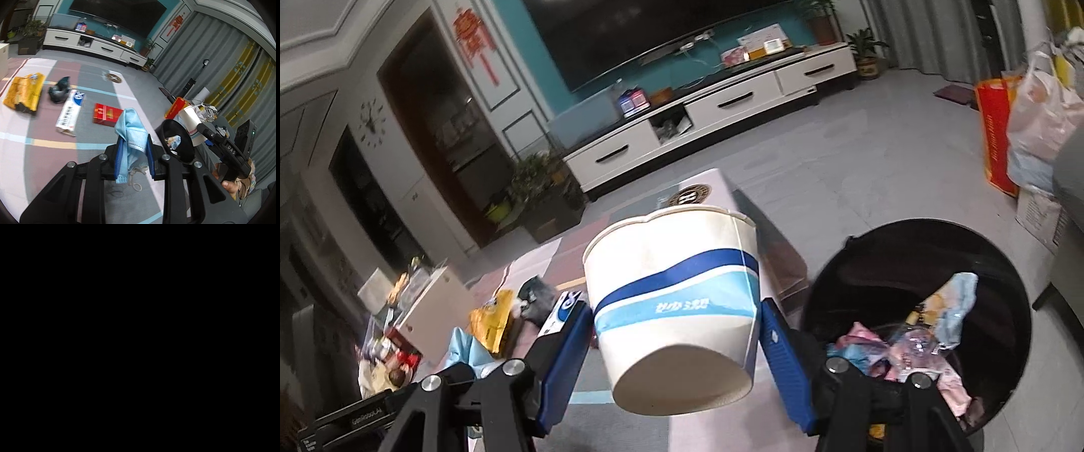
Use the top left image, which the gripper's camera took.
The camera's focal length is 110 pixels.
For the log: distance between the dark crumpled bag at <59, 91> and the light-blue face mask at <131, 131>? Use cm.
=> around 21.6 centimeters
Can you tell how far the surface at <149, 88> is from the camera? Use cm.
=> around 185.4 centimeters
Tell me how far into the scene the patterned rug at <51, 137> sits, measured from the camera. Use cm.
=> around 16.9 centimeters
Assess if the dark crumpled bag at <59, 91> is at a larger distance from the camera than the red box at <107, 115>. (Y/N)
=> N
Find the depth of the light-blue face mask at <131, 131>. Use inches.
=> around 4.4 inches
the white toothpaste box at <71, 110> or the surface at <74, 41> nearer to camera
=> the white toothpaste box at <71, 110>
